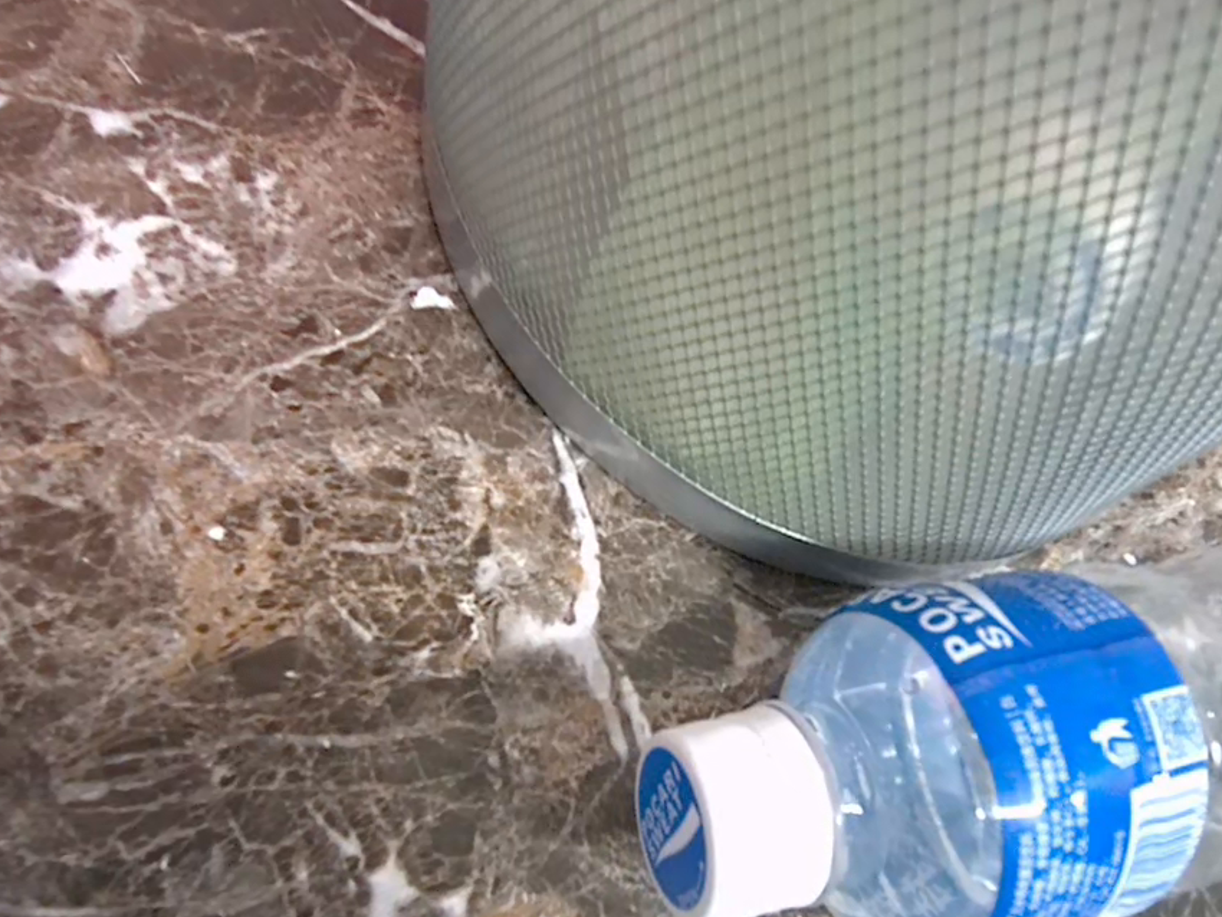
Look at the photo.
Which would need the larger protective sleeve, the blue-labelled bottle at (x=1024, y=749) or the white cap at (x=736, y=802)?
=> The blue-labelled bottle
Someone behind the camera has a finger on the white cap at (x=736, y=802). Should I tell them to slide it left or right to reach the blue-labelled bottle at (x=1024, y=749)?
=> Right
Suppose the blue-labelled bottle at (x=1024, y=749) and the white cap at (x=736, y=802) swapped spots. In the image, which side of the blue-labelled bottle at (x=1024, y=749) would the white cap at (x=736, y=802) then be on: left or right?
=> Right
